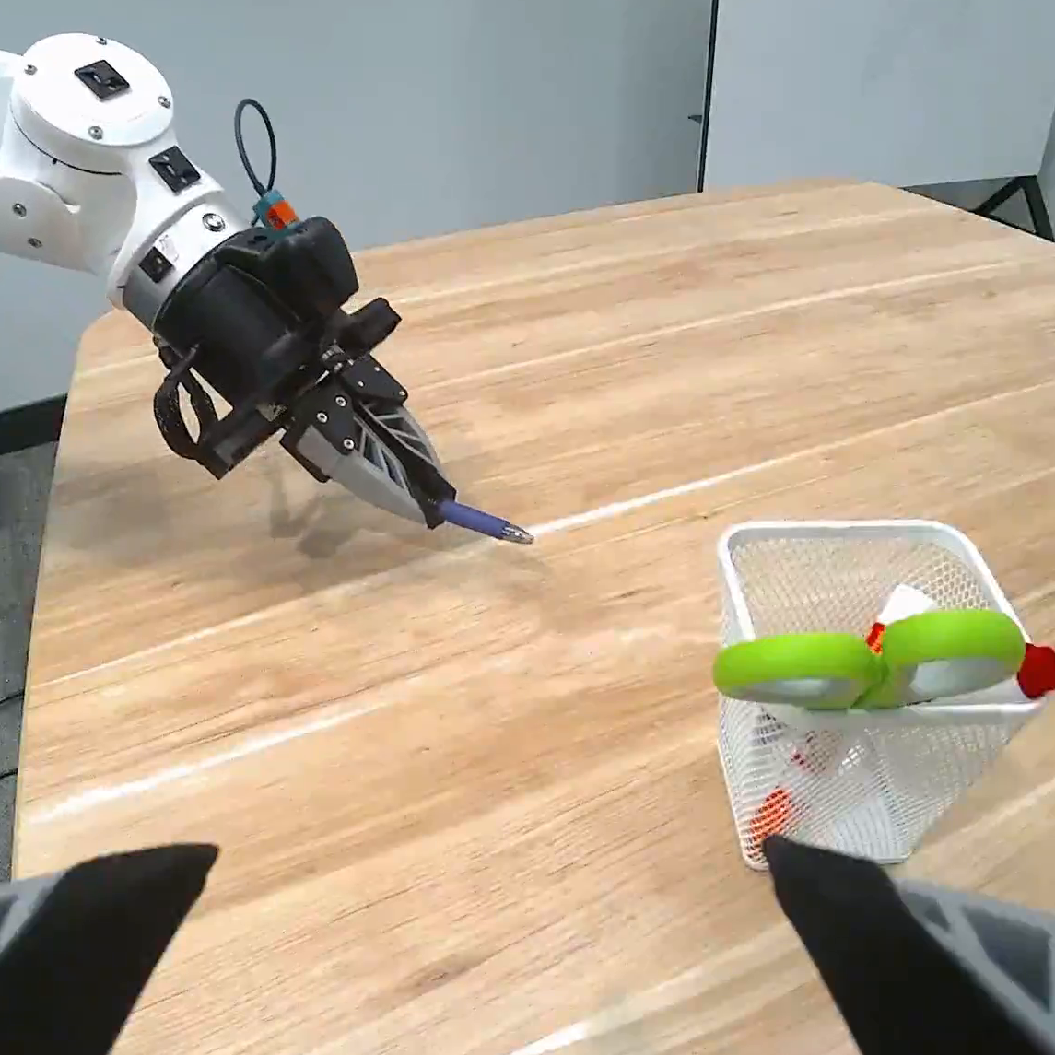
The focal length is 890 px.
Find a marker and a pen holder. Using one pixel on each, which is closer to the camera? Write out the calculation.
Marker: at (451, 511), depth: about 47.1 cm
Pen holder: at (860, 785), depth: about 30.0 cm
Compare the depths: 30.0 < 47.1
Answer: pen holder
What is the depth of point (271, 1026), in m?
0.310
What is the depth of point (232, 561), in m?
0.511
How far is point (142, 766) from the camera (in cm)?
40.0
